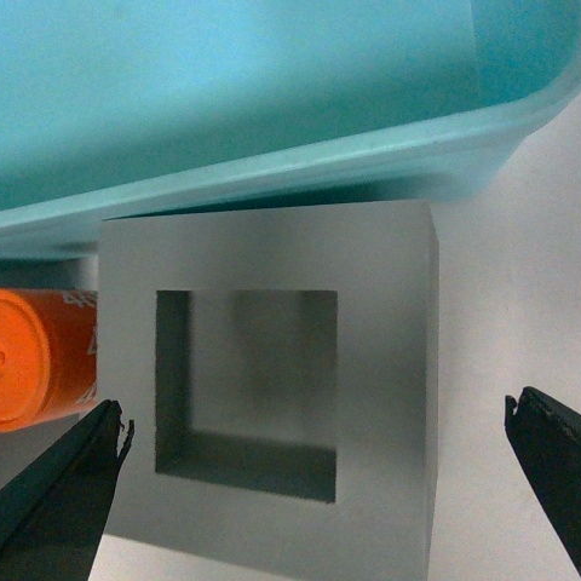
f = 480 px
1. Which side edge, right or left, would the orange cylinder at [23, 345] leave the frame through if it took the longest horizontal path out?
right
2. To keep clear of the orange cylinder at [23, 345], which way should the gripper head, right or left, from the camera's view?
right
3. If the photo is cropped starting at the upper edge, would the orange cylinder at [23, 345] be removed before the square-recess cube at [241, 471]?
yes
